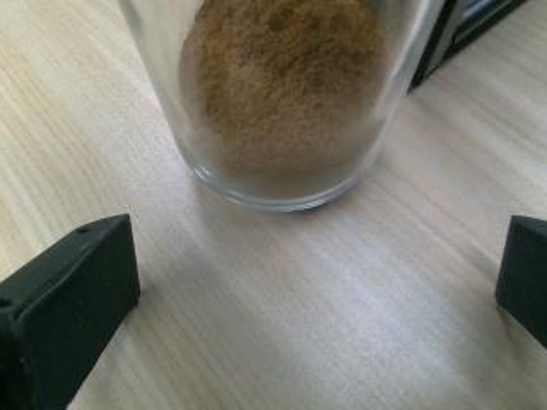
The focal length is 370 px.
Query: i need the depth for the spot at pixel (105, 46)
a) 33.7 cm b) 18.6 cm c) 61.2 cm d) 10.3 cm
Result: b
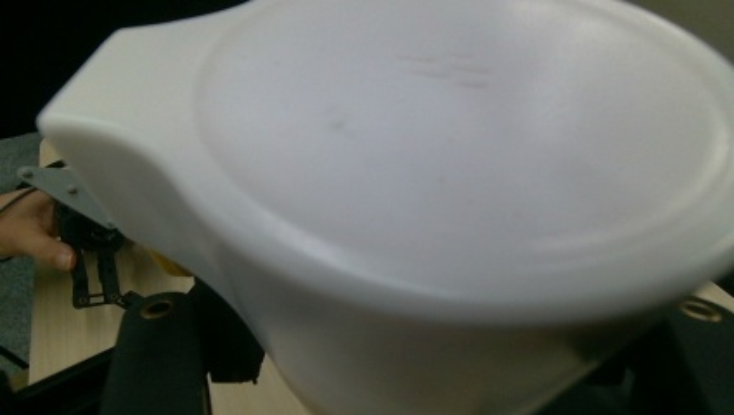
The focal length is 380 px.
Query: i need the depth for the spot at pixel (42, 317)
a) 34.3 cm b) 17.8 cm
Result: a
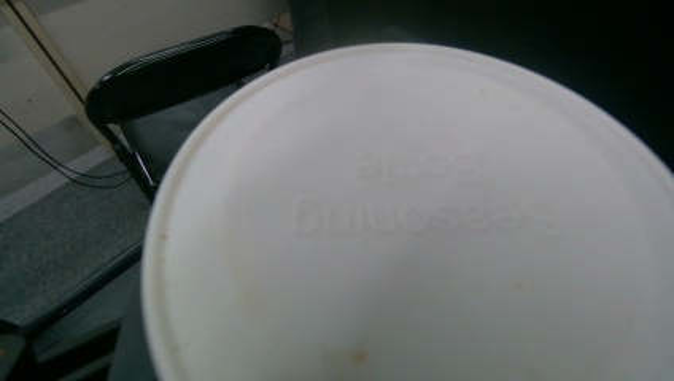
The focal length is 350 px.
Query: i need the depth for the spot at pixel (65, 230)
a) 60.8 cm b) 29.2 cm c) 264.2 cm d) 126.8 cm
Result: d
